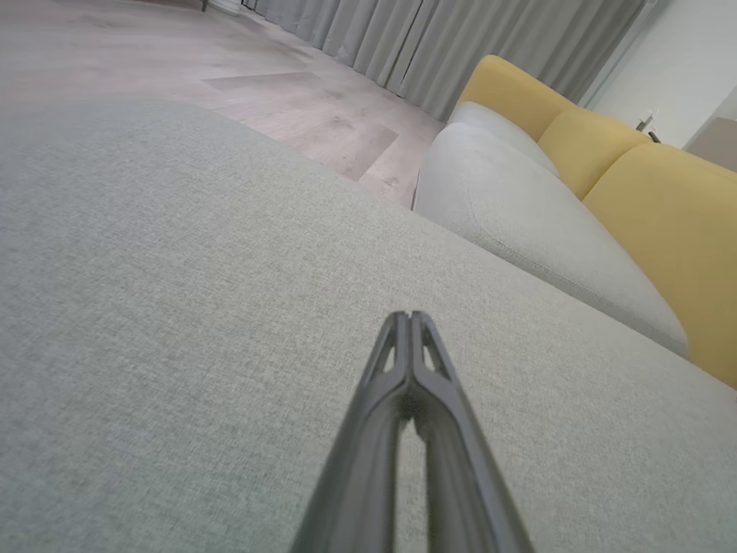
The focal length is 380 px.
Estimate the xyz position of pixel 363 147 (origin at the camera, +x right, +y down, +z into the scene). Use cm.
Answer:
(-2.0, -60.5, 179.9)

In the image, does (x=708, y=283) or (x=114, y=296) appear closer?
(x=114, y=296)

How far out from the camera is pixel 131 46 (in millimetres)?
1508

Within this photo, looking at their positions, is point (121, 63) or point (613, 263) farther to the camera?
point (121, 63)

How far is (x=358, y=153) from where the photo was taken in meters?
1.699

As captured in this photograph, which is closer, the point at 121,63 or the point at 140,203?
the point at 140,203

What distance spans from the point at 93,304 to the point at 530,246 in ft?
2.014

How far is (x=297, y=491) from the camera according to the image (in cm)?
14.8

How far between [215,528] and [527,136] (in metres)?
2.482

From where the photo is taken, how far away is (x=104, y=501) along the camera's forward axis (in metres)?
0.126

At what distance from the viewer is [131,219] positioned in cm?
23.0

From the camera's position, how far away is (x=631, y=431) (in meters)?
0.254

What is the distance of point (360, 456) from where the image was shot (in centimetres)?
6.2

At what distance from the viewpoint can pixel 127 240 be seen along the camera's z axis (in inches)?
8.48

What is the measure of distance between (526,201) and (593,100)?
110.58 inches

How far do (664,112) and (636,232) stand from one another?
49.37 inches

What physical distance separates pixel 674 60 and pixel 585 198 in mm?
1275

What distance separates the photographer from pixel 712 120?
1.452 m

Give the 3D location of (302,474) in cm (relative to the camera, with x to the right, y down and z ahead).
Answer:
(-2.7, 8.2, 15.3)

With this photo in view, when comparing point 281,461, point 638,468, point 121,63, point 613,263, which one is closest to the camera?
point 281,461

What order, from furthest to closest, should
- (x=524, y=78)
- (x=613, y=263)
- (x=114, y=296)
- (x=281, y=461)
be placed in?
(x=524, y=78), (x=613, y=263), (x=114, y=296), (x=281, y=461)

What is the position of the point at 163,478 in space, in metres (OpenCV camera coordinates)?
(-0.074, 0.073, 0.137)

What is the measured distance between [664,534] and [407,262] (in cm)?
25.1
